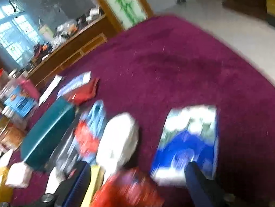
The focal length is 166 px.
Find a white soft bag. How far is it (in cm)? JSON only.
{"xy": [118, 143], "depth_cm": 16.8}
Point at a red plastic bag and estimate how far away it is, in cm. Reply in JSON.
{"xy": [122, 203], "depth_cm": 12.9}
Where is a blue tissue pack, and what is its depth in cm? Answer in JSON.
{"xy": [188, 143], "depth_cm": 14.1}
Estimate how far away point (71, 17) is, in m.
1.07
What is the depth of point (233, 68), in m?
0.19
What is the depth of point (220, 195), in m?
0.07
